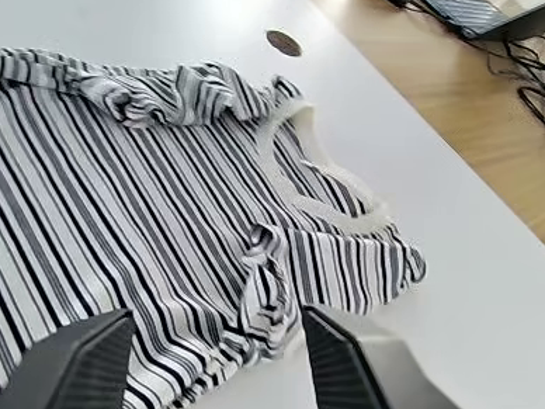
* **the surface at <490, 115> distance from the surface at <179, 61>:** 42.9 centimetres
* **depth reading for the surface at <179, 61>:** 38.7 centimetres
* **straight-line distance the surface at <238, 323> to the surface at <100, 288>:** 7.6 centimetres
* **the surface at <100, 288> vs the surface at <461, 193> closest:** The surface at <100, 288>
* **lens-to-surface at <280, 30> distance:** 50.5 centimetres
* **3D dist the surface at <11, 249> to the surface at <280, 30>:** 39.1 centimetres
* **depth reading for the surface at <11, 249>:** 20.6 centimetres
